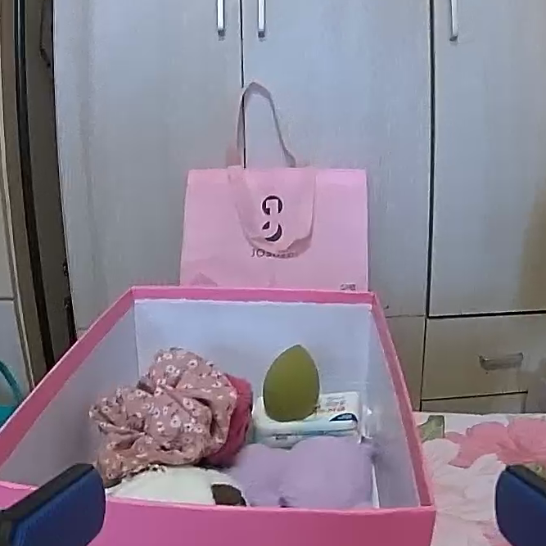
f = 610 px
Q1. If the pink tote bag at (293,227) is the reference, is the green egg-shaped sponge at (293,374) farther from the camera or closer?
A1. Closer.

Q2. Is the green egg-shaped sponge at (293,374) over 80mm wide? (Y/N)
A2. N.

